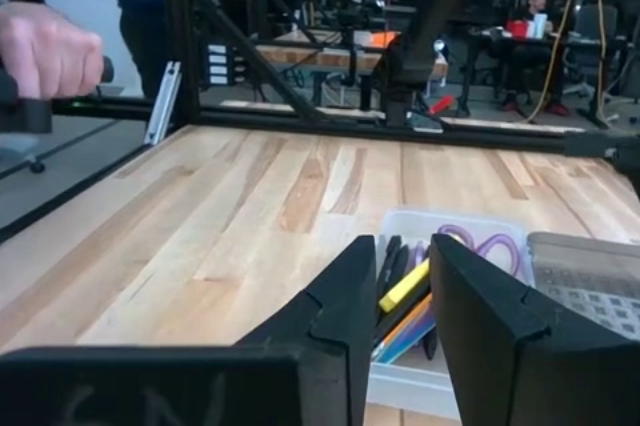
Query: if the hand moves 22 cm straight ahead, does it still fall short of the box at [468, 224]
Result: Yes.
Query: Does the end effector have to travel left to line up with the box at [468, 224]?
Result: No.
